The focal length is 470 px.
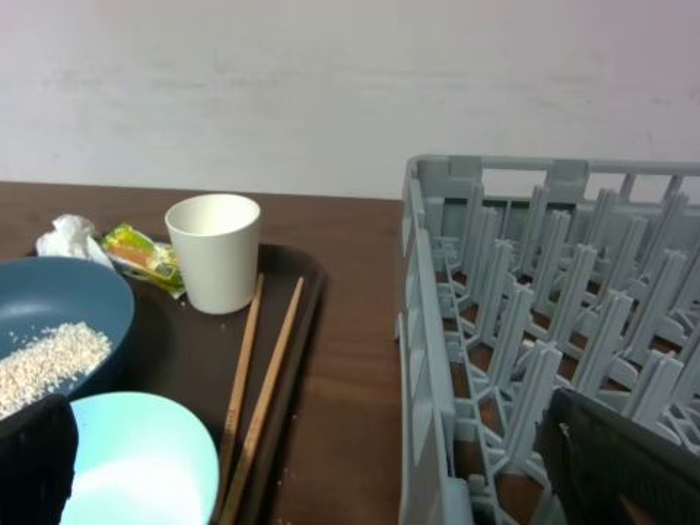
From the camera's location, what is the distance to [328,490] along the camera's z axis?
10.34 inches

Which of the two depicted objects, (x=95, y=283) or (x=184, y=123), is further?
(x=184, y=123)

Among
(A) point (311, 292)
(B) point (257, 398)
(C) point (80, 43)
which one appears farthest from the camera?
(C) point (80, 43)

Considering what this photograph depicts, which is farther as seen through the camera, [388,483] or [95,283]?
[95,283]

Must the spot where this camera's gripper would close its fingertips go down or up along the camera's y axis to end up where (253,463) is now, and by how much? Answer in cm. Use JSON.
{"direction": "down", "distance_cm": 8.2}

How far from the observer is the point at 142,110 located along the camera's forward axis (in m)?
0.589

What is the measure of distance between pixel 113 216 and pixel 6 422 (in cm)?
54.3

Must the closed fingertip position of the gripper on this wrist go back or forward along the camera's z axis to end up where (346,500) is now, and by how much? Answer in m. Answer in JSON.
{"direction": "forward", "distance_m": 0.164}

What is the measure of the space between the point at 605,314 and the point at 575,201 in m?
0.211

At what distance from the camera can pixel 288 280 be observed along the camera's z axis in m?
0.439

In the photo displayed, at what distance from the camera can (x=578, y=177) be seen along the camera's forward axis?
45.5cm

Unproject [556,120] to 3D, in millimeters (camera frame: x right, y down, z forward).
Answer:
(233, -163, 564)

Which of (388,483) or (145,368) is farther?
(145,368)

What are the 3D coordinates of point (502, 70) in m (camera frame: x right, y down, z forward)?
(0.167, -0.213, 0.542)

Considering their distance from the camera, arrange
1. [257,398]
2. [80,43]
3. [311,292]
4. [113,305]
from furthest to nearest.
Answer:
[80,43] > [311,292] > [113,305] > [257,398]

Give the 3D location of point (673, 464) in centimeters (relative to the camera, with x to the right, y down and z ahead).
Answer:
(4.5, 2.8, 7.1)

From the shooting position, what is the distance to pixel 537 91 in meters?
0.550

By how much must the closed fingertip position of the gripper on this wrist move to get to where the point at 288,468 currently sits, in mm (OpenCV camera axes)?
(-26, 85, 178)

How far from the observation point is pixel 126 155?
0.622m

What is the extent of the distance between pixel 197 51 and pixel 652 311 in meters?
0.524

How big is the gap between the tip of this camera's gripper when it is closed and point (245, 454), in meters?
0.201

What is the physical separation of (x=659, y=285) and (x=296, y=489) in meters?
0.258

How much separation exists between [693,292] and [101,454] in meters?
0.458

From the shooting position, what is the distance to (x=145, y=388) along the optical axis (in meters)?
0.316

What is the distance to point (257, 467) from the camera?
268mm

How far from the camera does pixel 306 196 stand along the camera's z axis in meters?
0.621

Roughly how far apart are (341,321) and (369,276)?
77 mm
